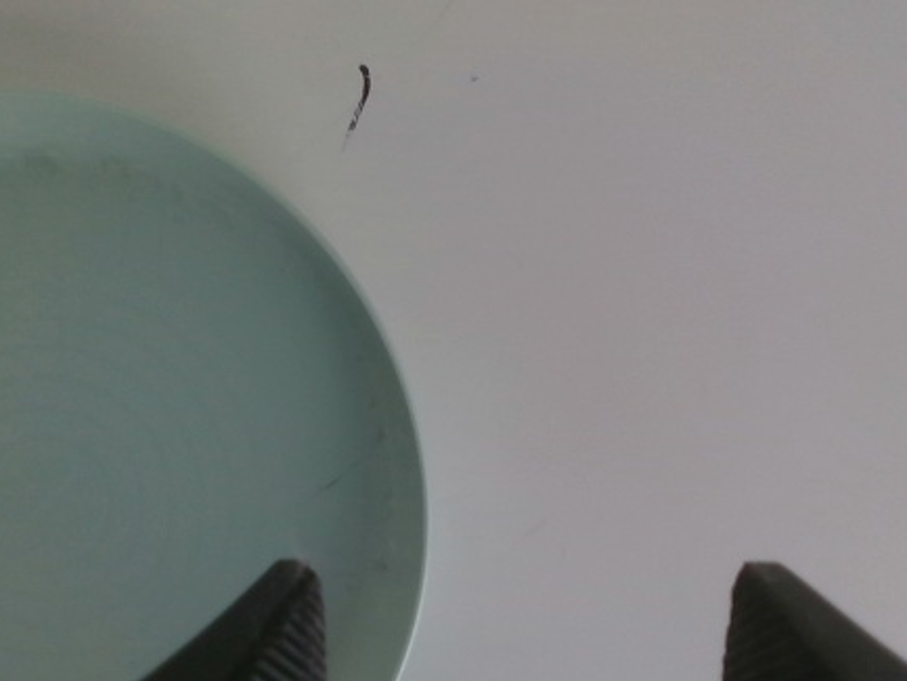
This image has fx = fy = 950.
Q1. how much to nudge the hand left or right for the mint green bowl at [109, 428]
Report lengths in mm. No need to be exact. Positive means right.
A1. -96

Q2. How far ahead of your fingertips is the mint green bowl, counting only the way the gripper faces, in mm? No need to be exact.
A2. 111

